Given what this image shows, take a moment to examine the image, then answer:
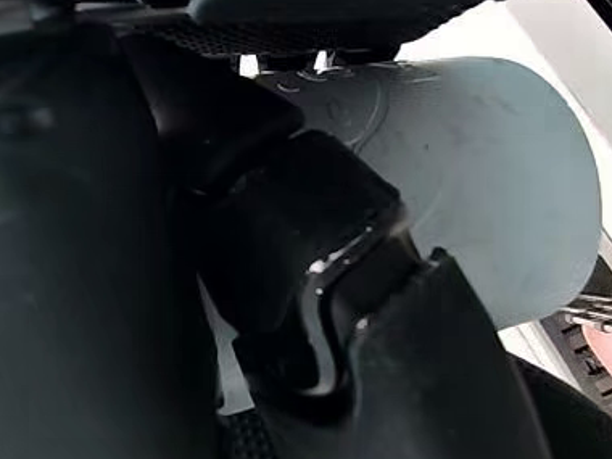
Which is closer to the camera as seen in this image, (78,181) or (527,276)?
(78,181)

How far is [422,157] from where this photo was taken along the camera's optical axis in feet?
0.315

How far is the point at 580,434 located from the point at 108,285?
0.067 meters

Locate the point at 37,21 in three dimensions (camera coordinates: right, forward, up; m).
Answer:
(-0.029, 0.048, 0.022)

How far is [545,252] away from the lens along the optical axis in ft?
0.346

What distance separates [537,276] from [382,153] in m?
0.042

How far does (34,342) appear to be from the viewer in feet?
0.172

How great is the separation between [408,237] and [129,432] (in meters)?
0.042

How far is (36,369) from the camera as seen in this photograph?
53 mm

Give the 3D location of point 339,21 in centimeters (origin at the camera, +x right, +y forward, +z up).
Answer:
(0.5, 7.1, 3.1)

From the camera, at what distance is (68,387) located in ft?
0.180

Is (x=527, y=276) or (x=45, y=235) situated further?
(x=527, y=276)

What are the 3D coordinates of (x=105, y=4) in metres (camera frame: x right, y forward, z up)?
(-0.027, 0.061, 0.030)

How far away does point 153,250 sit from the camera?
0.194 feet

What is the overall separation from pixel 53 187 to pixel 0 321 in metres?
0.016

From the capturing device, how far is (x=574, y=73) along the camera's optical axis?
310mm

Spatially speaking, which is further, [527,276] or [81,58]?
[527,276]

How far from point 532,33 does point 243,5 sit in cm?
31.4

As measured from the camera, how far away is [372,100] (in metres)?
0.090

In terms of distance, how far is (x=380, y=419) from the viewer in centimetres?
6.2

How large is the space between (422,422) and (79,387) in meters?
0.040
